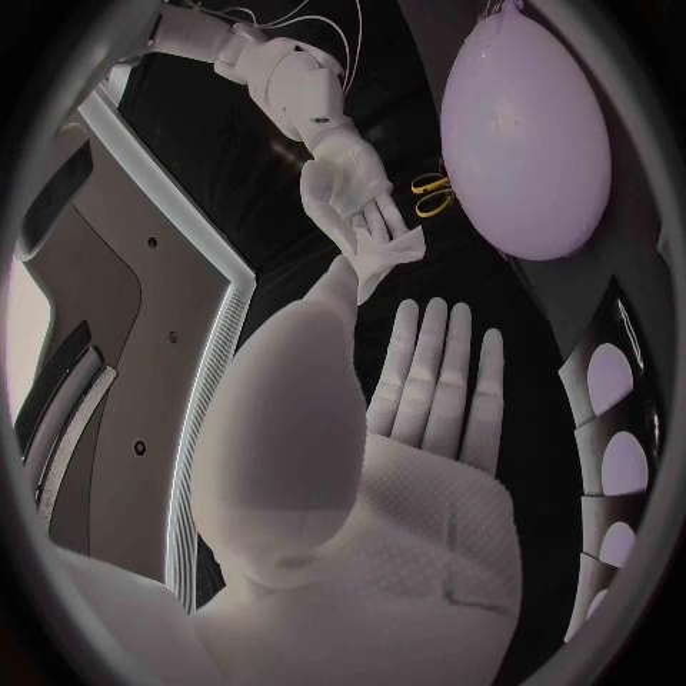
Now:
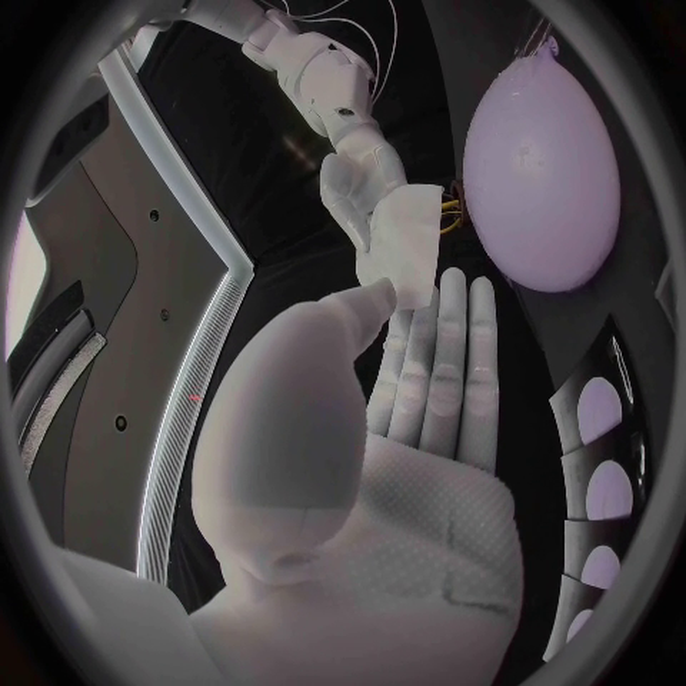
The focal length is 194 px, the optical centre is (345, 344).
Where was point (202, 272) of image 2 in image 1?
[205, 289]
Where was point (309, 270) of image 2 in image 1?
[309, 271]
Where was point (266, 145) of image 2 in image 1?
[254, 154]
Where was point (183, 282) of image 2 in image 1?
[187, 302]
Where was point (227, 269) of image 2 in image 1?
[230, 282]
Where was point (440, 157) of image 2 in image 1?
[429, 137]
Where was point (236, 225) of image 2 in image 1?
[233, 238]
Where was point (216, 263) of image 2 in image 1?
[218, 278]
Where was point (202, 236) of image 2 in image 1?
[201, 255]
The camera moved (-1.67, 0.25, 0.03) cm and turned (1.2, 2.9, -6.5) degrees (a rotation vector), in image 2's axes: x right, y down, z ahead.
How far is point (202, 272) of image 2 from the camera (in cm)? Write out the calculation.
In image 1: (205, 289)
Lens distortion: too large to triangulate
Estimated depth: about 122.7 cm
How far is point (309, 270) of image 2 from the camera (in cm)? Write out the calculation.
In image 1: (309, 271)
Lens distortion: too large to triangulate
Estimated depth: about 125.8 cm
